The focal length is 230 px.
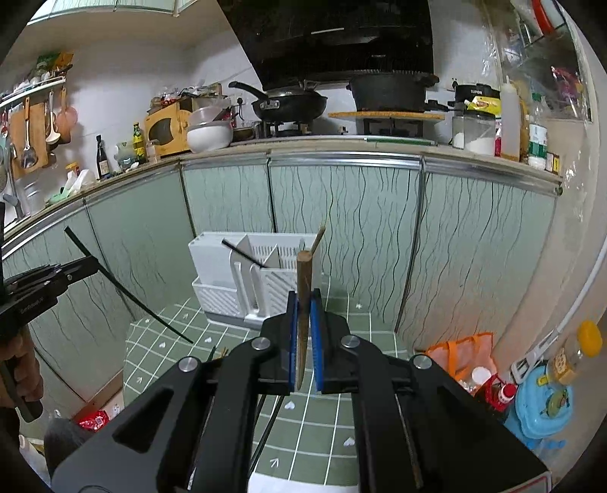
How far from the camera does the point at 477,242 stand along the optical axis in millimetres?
493

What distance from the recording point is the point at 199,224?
3.139 ft

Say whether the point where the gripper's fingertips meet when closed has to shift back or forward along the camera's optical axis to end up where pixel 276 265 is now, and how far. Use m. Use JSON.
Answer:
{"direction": "forward", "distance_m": 0.290}

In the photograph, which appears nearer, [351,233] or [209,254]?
[209,254]

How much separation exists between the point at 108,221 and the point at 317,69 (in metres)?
1.116

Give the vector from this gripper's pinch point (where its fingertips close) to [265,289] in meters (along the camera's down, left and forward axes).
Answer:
(0.040, 0.060, 0.246)

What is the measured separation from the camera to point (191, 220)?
97.3cm

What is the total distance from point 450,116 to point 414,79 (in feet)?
1.169

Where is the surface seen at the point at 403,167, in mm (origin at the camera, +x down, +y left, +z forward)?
(-188, -255, 523)

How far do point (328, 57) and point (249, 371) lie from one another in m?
1.186

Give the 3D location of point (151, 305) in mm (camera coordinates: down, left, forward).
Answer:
(268, 633, 814)

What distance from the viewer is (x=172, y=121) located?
3.190ft

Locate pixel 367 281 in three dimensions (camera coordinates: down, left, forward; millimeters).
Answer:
(126, -211, 717)

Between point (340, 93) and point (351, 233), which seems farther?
point (340, 93)

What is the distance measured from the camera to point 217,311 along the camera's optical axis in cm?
43.6

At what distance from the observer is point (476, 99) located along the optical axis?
521 millimetres

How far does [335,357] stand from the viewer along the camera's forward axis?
7.6 cm

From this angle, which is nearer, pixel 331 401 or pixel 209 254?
pixel 331 401

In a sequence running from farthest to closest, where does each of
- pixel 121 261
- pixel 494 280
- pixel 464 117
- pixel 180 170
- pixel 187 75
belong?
pixel 187 75 → pixel 180 170 → pixel 121 261 → pixel 494 280 → pixel 464 117

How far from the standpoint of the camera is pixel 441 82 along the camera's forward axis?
0.740m

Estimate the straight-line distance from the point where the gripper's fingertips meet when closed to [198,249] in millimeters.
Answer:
334

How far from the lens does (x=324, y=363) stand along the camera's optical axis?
7.4 centimetres

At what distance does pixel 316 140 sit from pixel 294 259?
1.259ft

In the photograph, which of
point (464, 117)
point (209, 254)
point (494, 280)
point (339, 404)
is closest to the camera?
point (339, 404)

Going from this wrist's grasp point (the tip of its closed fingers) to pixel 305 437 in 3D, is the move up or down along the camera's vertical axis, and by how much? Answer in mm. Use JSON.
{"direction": "down", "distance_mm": 242}

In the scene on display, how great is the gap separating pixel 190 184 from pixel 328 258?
2.092ft

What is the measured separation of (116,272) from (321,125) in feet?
3.776
